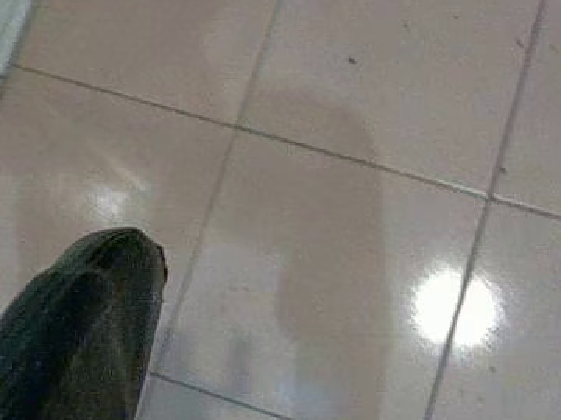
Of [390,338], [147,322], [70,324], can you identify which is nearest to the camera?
[70,324]

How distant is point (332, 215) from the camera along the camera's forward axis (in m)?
0.676

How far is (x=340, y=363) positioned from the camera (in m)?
0.646

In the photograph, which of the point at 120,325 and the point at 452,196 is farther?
the point at 452,196

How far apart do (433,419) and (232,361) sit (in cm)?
21.3

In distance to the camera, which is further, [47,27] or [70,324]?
[47,27]

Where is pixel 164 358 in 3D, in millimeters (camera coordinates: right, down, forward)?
(-122, 157, 665)

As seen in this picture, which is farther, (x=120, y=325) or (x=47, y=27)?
(x=47, y=27)

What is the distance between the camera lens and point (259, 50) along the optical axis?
71.5cm

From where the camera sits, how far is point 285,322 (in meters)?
0.660

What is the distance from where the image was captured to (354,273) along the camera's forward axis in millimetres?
662

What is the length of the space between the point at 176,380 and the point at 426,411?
259mm

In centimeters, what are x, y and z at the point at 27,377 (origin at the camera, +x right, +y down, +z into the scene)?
(-2.5, 1.7, 6.3)

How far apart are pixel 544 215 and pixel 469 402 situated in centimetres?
20.9

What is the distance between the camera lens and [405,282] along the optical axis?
65.5 cm

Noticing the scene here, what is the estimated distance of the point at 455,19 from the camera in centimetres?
69.7

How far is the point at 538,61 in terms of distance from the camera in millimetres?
681

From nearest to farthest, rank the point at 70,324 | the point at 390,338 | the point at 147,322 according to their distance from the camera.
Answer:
the point at 70,324 → the point at 147,322 → the point at 390,338

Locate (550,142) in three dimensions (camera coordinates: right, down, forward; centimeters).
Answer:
(28.8, -7.2, 66.7)

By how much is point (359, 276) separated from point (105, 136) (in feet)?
1.053

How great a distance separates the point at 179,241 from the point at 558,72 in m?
0.447

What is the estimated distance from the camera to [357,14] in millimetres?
709

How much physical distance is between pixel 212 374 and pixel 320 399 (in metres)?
0.115
